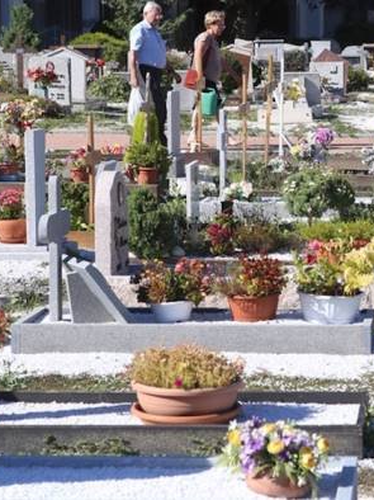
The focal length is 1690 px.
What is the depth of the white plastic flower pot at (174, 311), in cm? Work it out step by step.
Edge pixels: (151, 311), (193, 307)
Physical span: about 30.0 cm
Apparent span = sqrt((193 - 151)^2 + (311 - 307)^2) = 42 px
Distance = focal length * physical span / apparent span = 1690 * 30.0 / 42 = 1207.1 cm
